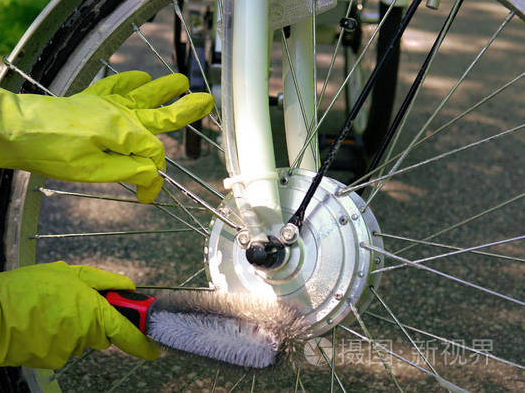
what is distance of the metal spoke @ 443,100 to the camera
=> It's roughly 94.8 centimeters from the lens.
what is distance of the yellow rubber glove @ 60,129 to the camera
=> It's roughly 86.9 centimeters from the lens.
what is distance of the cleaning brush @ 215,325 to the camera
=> It's roughly 83.2 centimeters from the lens.
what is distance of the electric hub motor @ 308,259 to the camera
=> It's roughly 87.7 centimeters from the lens.
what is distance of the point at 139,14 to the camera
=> It's roughly 98.1 centimeters from the lens.
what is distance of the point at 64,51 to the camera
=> It's roughly 98.8 centimeters from the lens.
